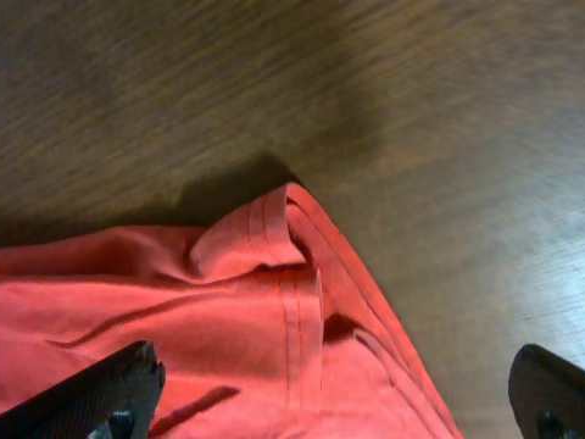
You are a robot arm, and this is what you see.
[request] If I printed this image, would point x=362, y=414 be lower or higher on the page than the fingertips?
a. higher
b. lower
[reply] b. lower
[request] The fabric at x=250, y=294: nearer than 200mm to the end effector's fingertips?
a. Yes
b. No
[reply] a. Yes
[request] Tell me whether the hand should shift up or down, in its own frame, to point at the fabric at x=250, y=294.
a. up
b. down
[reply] b. down
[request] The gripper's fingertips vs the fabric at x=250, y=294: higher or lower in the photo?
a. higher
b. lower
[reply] b. lower
